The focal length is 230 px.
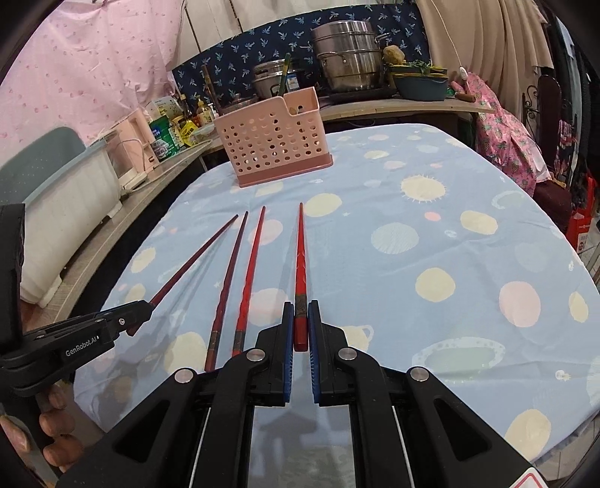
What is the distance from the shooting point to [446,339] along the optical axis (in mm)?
135

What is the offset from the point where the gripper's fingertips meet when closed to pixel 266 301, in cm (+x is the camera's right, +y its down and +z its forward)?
(-3.4, 0.9, 8.1)

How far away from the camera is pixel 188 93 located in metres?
1.046

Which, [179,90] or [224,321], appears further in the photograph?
[179,90]

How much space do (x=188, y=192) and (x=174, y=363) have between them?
1.491 ft

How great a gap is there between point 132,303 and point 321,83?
1.338m

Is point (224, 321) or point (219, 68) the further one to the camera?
point (219, 68)

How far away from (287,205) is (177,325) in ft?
0.699

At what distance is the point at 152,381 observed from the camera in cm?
16.7

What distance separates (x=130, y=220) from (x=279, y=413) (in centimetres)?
44.8

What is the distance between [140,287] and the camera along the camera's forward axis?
0.286m

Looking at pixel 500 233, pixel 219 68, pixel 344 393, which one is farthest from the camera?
pixel 219 68

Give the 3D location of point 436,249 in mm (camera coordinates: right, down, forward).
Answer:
(129, -3, 196)

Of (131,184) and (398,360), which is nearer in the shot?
(398,360)

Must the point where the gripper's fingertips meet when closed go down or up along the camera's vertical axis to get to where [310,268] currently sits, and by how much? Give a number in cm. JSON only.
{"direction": "up", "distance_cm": 2.1}

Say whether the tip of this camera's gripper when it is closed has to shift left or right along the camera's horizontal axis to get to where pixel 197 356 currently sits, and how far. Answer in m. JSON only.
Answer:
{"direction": "left", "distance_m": 0.096}

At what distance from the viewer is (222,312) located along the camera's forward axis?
0.694 ft

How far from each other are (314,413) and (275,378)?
88mm

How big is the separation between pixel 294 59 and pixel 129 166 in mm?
819

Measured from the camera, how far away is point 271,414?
0.131 metres

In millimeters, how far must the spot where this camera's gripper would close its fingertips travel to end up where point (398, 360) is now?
76

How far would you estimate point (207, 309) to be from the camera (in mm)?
221

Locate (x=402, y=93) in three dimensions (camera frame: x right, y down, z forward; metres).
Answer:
(0.398, -0.623, 0.694)

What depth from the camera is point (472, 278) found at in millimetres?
160

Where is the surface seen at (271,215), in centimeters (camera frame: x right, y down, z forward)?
(-4.1, -5.0, 31.7)

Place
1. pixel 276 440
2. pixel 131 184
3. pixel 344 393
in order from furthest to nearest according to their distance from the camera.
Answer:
pixel 131 184, pixel 276 440, pixel 344 393

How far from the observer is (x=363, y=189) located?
0.303 metres
